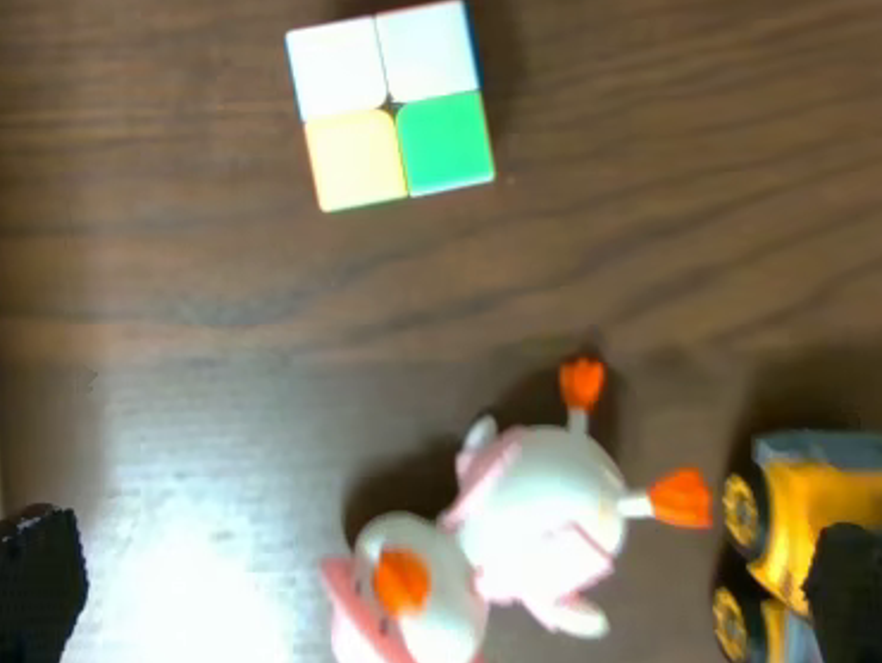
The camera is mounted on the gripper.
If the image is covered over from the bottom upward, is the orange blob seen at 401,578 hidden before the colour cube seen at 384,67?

yes

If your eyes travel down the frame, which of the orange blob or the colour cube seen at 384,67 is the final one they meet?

the orange blob

